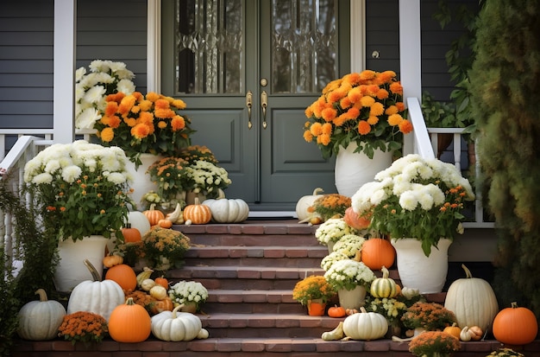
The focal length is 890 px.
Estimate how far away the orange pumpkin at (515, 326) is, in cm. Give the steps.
Edge pixels: (492, 324), (537, 324)
Physical size ≈ 27.9 cm
Size in the image = 537 - 492 = 45 px
Distance = focal length × physical size / size in the image = 890 × 27.9 / 45 = 551.8 cm
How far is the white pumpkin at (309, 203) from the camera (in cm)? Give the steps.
Edge pixels: (319, 187), (299, 220)
Physical size ≈ 31.3 cm
Size in the image = √((319 - 299)² + (220 - 187)²) = 39 px
Distance = focal length × physical size / size in the image = 890 × 31.3 / 39 = 714.3 cm
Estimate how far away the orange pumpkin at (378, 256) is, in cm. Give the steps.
Edge pixels: (360, 254), (395, 254)
Physical size ≈ 24.2 cm
Size in the image = 395 - 360 = 35 px
Distance = focal length × physical size / size in the image = 890 × 24.2 / 35 = 615.4 cm
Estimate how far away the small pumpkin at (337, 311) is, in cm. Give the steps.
Edge pixels: (327, 312), (345, 311)
Physical size ≈ 12.1 cm
Size in the image = √((345 - 327)² + (312 - 311)²) = 18 px
Distance = focal length × physical size / size in the image = 890 × 12.1 / 18 = 598.3 cm
